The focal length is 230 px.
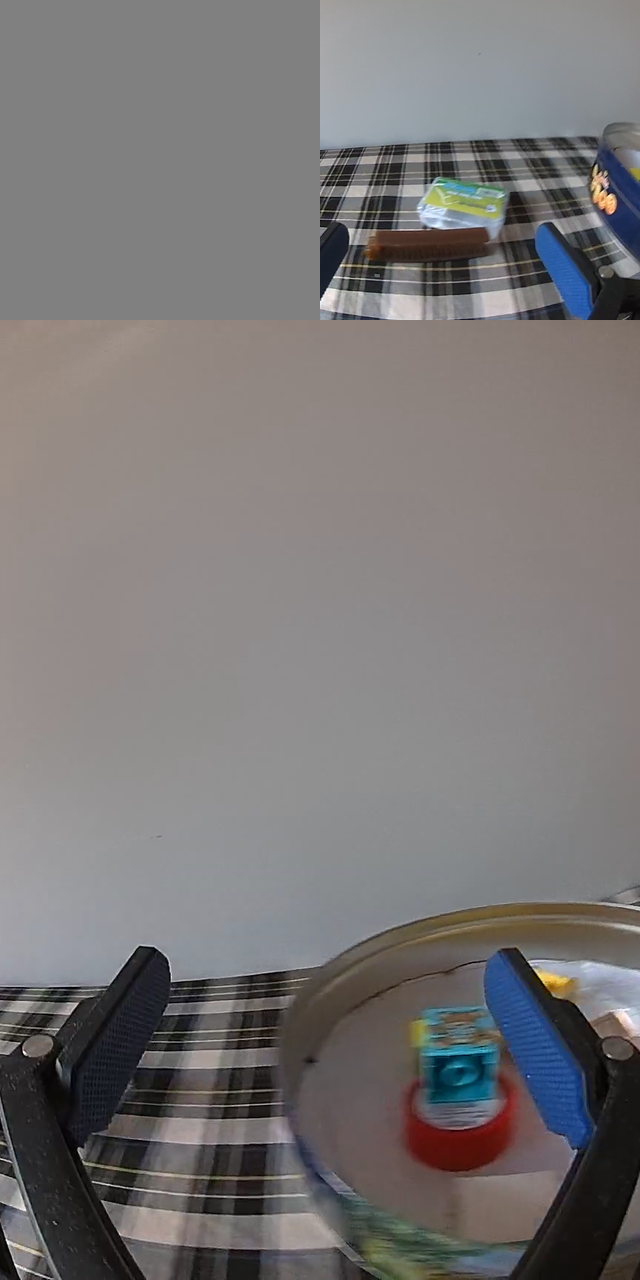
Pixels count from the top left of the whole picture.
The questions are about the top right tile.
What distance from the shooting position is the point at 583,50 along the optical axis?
32.6cm

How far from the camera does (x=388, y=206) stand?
0.732 ft

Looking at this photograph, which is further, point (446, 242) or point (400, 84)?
point (400, 84)

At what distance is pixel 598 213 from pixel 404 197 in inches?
8.77

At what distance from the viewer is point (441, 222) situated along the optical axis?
0.644ft

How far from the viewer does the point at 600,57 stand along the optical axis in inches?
13.28

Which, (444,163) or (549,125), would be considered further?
(549,125)

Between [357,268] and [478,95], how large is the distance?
0.919 feet

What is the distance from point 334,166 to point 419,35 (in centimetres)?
22.2

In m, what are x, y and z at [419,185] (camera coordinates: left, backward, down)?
(0.071, -0.257, 0.030)

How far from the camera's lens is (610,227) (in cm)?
20.6

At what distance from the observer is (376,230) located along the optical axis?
7.57 inches

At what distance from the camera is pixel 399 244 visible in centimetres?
15.4

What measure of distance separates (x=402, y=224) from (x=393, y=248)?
52mm

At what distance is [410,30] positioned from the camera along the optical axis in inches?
10.36

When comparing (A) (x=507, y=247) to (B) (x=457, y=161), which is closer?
(A) (x=507, y=247)

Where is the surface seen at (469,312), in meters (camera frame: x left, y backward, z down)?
(0.003, -0.137, 0.110)
